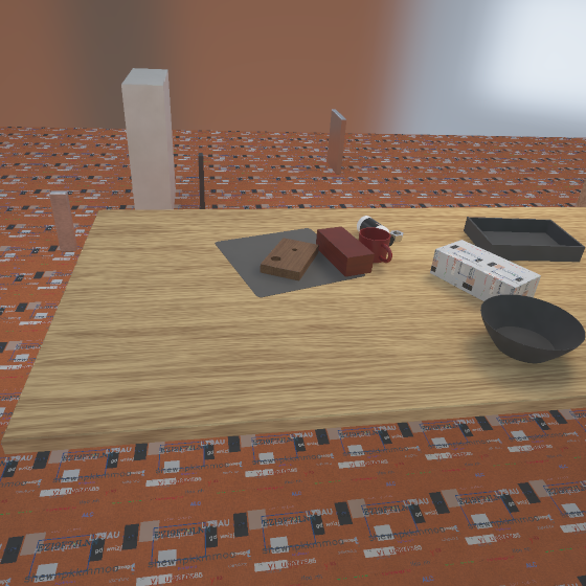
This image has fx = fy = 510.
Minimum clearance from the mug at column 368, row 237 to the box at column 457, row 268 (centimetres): 9
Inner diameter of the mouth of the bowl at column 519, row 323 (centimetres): 18
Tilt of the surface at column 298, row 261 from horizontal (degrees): 1
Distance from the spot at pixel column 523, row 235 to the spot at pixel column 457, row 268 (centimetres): 41
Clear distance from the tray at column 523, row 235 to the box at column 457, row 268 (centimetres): 9
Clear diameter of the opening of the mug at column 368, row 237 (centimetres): 7
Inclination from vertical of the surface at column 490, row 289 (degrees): 0
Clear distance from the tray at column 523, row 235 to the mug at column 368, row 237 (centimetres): 26
